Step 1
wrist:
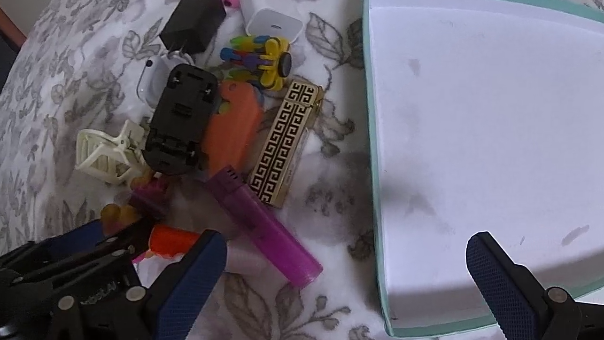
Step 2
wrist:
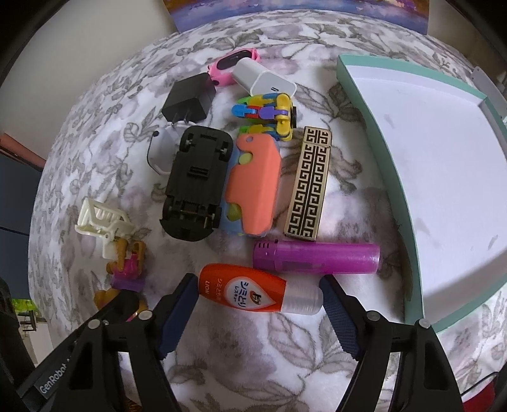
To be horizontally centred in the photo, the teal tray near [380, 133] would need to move left.
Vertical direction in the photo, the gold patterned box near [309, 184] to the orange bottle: down.
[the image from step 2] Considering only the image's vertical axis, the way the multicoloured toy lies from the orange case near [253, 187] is up.
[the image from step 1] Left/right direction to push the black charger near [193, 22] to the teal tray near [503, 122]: right.
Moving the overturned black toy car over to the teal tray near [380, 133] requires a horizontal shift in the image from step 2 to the right.
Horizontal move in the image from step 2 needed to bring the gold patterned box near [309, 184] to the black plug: left.
